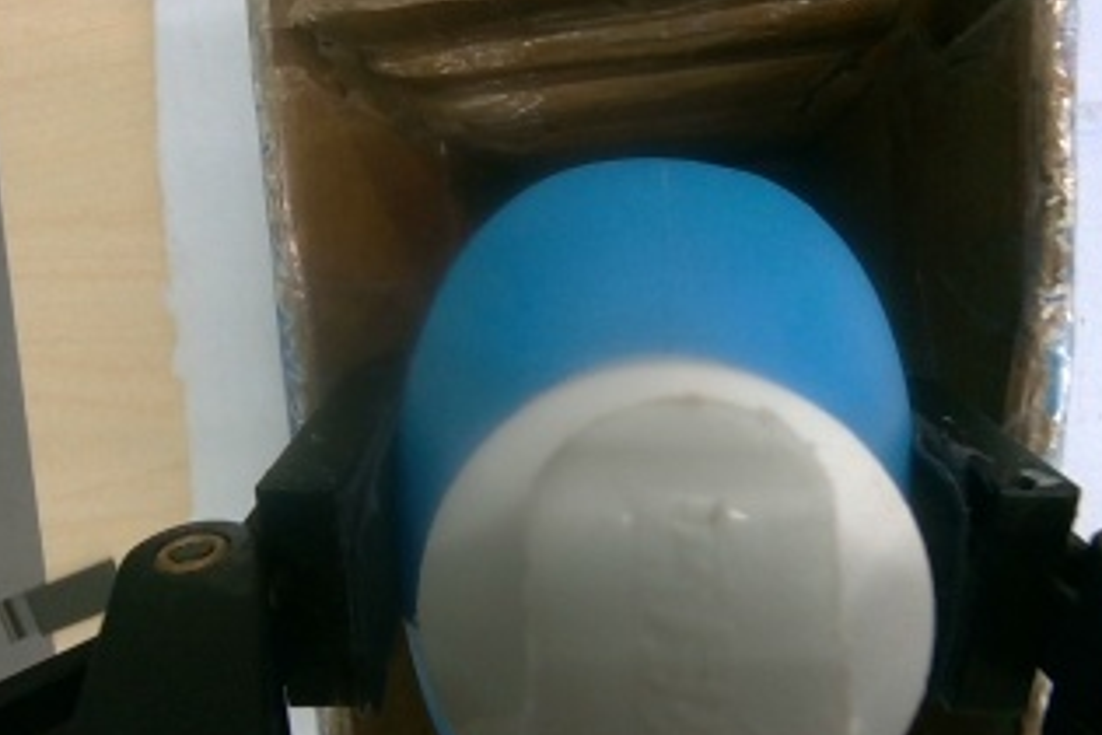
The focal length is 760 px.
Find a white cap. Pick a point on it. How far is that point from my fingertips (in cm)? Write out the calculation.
Where the fingertips would meet: pixel (618, 404), depth ≈ 11.4 cm
White cap: pixel (680, 596), depth ≈ 5.8 cm
Ahead = object depth - fingertip depth = 5.8 - 11.4 = -5.6 cm
Right of the fingertips ≈ 0.0 cm
Down from the fingertips ≈ 1.1 cm
Straight-line distance = sqrt(ahead^2 + right^2 + down^2) = sqrt((-5.6)^2 + 0.0^2 + 1.1^2) = 5.7 cm
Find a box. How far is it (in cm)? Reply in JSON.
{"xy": [844, 64], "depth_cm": 14.3}
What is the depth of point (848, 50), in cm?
13.7
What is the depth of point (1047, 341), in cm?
9.4
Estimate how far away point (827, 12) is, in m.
0.122
